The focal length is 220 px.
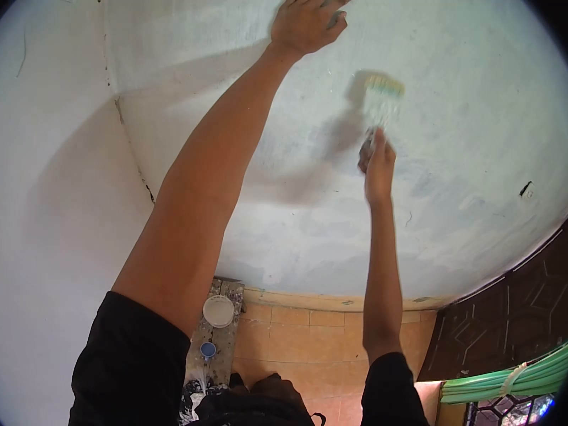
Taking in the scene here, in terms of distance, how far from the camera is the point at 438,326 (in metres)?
1.58

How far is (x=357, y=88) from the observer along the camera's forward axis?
0.34 m

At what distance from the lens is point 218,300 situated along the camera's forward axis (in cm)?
95.5

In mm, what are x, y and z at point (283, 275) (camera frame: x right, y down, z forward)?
(-3, 310, 1064)

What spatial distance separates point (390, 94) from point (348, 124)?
0.13 metres

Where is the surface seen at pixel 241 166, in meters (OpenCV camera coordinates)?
(-0.038, -0.042, 0.194)

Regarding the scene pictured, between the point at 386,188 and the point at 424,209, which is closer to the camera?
the point at 386,188

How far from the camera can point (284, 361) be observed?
4.254 ft

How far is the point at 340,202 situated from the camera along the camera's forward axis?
60.9cm

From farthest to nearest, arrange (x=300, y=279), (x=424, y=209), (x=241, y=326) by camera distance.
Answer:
(x=241, y=326)
(x=300, y=279)
(x=424, y=209)

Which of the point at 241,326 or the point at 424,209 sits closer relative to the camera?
the point at 424,209

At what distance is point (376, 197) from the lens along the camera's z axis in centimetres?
34.5

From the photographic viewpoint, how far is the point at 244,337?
133.7 centimetres

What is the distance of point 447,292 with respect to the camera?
1242 mm

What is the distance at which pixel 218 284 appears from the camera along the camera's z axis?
109.7 cm

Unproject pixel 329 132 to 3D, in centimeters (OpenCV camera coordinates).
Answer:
(9.7, -17.0, 43.5)

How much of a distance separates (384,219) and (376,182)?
6.3 cm

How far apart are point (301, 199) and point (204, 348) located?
2.743 ft

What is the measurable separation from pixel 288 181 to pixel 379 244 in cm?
28.8

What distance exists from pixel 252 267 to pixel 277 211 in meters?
0.44

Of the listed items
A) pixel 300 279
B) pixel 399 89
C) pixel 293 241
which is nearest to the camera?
pixel 399 89

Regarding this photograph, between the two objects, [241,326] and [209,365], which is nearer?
[209,365]

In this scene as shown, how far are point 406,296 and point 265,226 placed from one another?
47.97 inches
